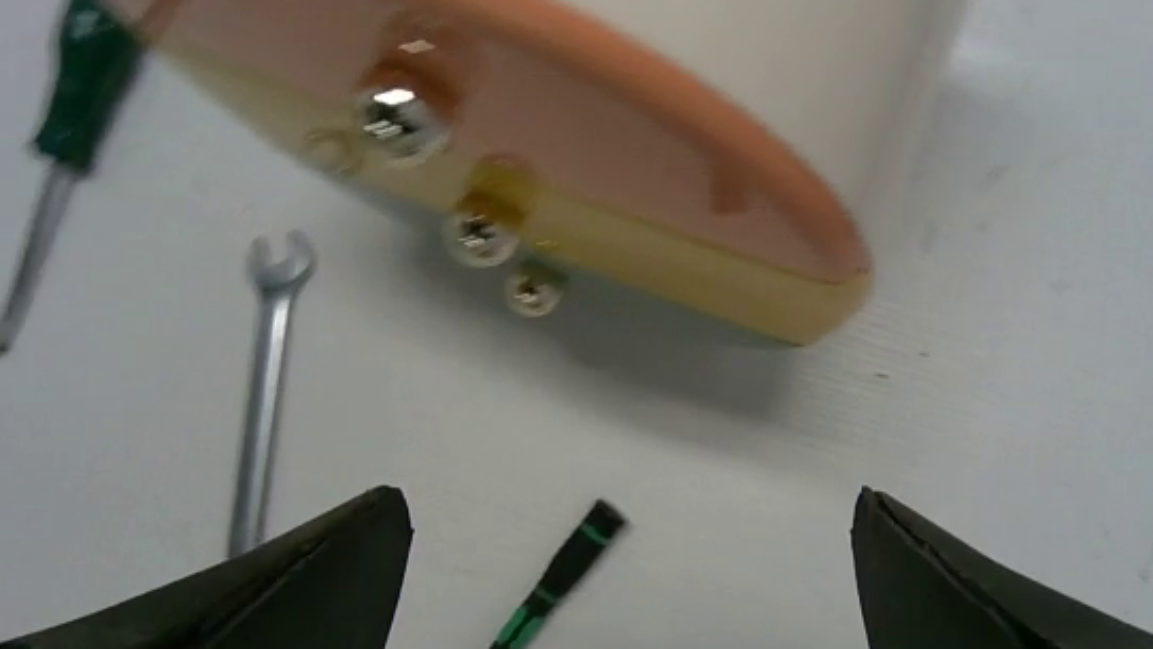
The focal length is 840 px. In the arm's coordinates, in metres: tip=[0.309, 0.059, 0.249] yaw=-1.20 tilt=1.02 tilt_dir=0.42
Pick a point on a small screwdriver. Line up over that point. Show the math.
Small screwdriver: at (541, 605)
Spot straight below the gripper: (688, 518)
Error right in the image ≈ -0.066 m
Error up in the image ≈ -0.040 m
Image right, in the arm's axes = (cos(yaw), sin(yaw)) = (cos(-1.20), sin(-1.20)) = (0.362, -0.932)
Image up, in the arm's axes = (-sin(yaw), cos(yaw)) = (0.932, 0.362)
Move = error right × image right + error up × image up = -0.066 × (0.362, -0.932) + (-0.040) × (0.932, 0.362) = (-0.061, 0.047) m
New position = tip + move = (0.309, 0.059) + (-0.061, 0.047) = (0.248, 0.106) m
Length of the move = √((-0.061)² + 0.047²) = 0.077 m
Lined up before moving (within 0.02 m)? 0.077 ≥ 0.02, so no
